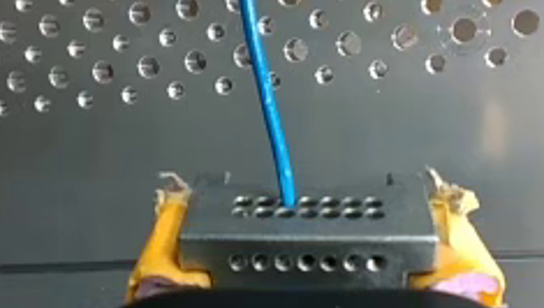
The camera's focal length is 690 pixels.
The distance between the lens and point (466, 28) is 0.250 m.
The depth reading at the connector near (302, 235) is 0.112 m.
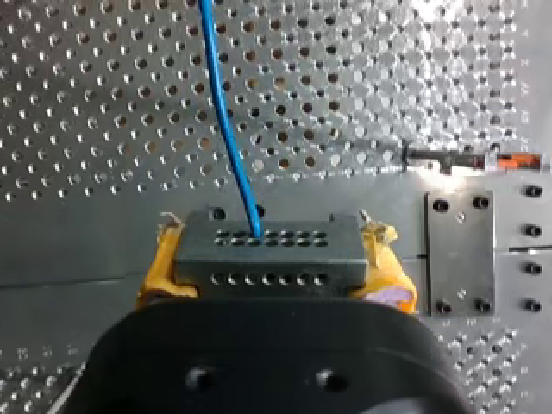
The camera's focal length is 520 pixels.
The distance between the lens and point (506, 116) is 0.414 m.
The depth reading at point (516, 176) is 0.421 m.
